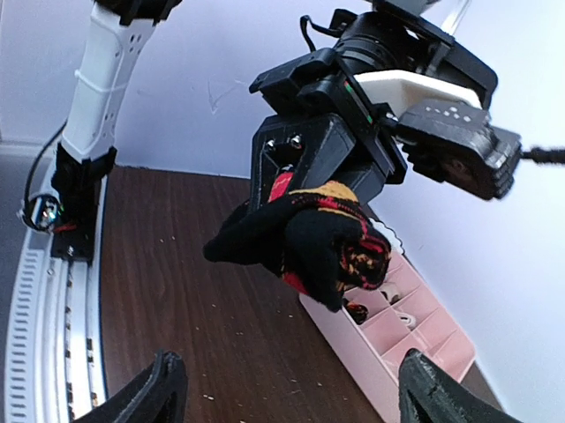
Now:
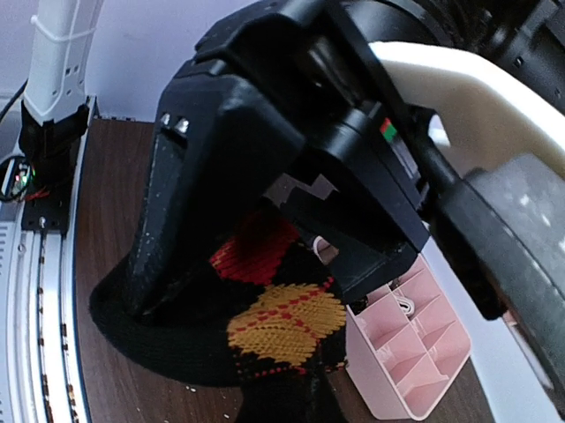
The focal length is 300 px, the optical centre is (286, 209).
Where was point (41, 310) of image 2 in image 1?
[68, 327]
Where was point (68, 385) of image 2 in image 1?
[92, 393]
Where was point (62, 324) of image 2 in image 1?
[88, 339]
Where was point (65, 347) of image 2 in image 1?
[91, 359]
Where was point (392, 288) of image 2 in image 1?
[391, 303]
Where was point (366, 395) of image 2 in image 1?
[377, 402]
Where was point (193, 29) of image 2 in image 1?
[197, 85]
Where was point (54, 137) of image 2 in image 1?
[89, 173]
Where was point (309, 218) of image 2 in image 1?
hidden
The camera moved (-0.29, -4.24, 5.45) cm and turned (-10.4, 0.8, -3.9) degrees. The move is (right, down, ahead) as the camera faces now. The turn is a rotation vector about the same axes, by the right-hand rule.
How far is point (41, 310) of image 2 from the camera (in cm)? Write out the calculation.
Match in image 1: (68, 327)
Lens distortion: too large to triangulate
Estimated depth ≈ 25.3 cm
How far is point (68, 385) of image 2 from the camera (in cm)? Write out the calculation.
Match in image 1: (92, 393)
Lens distortion: too large to triangulate
Estimated depth ≈ 22.3 cm
